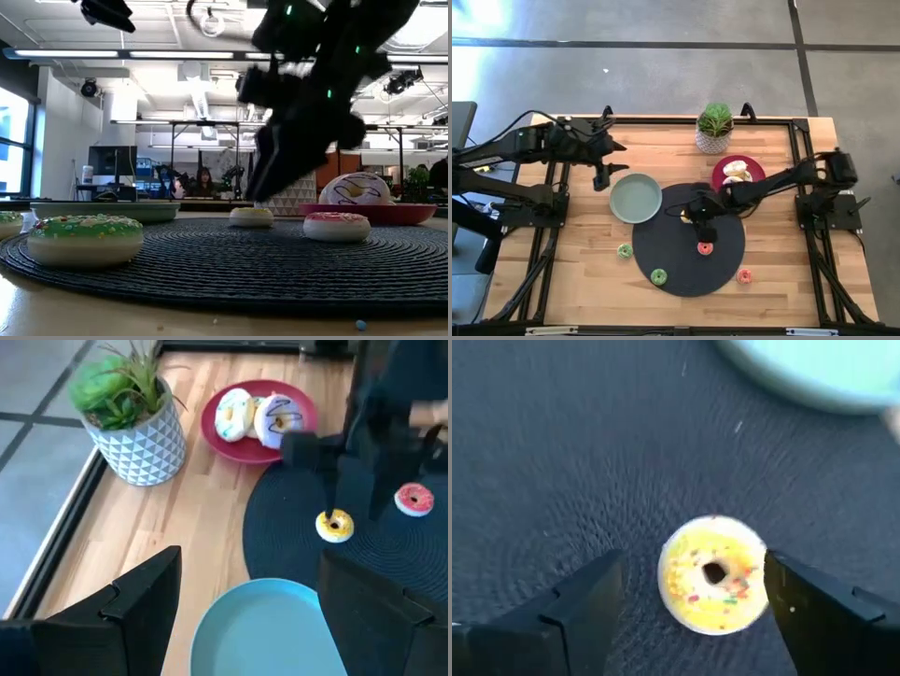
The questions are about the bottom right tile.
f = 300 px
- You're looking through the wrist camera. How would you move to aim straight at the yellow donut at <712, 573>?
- 9 millimetres right, 12 millimetres down
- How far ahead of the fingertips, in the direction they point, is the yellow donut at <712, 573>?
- 10 millimetres
